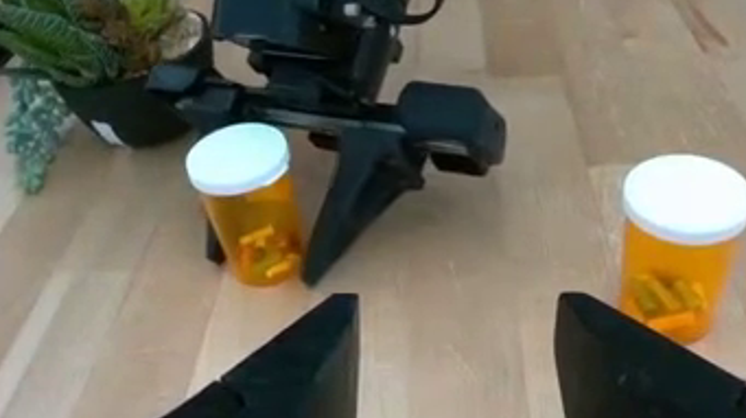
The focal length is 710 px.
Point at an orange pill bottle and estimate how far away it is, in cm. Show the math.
Location: (690, 198)
Endpoints: (627, 226), (732, 264)
Apparent size = √((732 - 627)² + (264 - 226)²) = 112 px
Actual size ≈ 3.9 cm
Distance = focal length · actual size / apparent size = 710 · 3.9 / 112 = 24.7 cm
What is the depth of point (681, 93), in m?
0.42
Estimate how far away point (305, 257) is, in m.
0.33
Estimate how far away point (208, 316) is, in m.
0.33
